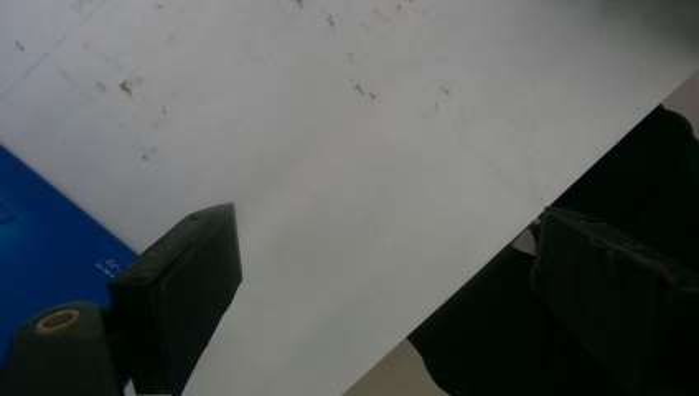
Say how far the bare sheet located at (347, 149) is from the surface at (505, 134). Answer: 11.7 cm
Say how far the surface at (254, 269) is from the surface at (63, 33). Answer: 18.2 cm
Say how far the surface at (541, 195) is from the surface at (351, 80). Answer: 16.8 cm
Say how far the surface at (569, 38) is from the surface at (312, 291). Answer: 25.8 cm
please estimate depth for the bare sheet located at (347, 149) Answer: 24.3 cm
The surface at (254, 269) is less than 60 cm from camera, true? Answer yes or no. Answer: yes
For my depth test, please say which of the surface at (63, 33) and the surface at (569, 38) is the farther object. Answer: the surface at (569, 38)
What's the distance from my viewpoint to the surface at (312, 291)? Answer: 25.8 cm
